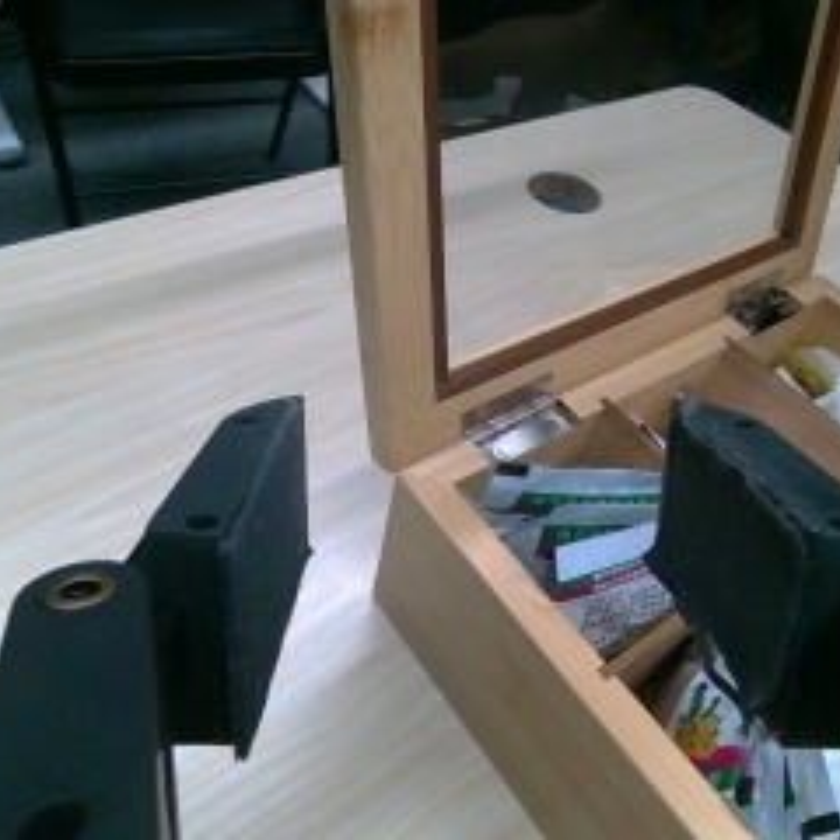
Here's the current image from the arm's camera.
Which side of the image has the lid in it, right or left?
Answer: right
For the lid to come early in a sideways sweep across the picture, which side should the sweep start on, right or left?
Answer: right
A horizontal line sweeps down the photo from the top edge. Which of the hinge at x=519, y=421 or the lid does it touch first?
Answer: the lid
